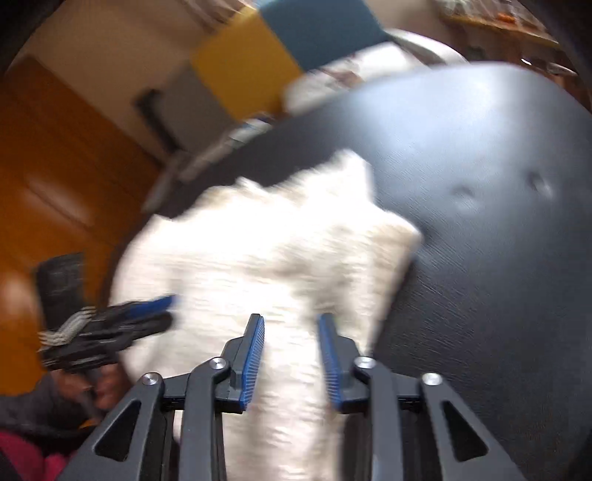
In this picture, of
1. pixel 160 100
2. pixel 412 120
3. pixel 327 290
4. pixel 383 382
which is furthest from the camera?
pixel 160 100

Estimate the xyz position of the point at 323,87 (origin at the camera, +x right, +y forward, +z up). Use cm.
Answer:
(10.2, 56.8, 54.1)

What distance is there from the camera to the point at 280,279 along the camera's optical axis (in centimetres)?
16.0

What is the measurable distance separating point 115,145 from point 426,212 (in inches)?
74.35

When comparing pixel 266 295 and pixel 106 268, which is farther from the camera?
pixel 106 268

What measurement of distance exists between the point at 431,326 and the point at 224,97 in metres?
1.088

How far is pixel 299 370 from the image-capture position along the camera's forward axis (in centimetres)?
11.5

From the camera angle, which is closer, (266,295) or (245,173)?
(266,295)

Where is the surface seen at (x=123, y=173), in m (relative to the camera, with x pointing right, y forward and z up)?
(-1.191, 1.205, 0.605)

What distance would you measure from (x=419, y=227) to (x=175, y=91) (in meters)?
1.256

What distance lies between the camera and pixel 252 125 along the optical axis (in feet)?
2.692

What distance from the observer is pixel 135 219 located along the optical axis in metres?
1.275

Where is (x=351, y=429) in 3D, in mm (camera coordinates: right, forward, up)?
(37, 107, -103)

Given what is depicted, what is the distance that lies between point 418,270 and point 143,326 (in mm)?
212

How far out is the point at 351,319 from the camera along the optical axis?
11.9cm

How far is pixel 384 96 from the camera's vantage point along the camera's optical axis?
0.259 meters

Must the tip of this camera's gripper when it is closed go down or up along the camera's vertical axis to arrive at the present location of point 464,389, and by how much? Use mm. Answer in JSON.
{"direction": "down", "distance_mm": 35}

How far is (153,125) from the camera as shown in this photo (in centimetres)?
99.5

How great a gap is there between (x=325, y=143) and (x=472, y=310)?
10.29 inches

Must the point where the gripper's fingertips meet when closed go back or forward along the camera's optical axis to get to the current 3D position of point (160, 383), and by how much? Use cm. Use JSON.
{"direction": "back", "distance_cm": 7.0}

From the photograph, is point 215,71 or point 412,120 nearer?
point 412,120

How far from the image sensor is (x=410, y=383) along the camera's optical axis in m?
0.064

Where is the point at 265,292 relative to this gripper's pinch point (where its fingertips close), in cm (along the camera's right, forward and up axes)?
(-2.0, 2.9, 1.3)

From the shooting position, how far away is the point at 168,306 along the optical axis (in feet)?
0.581

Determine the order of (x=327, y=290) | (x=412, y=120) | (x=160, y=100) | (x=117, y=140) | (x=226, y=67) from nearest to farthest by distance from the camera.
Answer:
1. (x=327, y=290)
2. (x=412, y=120)
3. (x=226, y=67)
4. (x=160, y=100)
5. (x=117, y=140)

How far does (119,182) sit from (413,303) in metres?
1.736

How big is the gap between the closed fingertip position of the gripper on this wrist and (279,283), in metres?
0.036
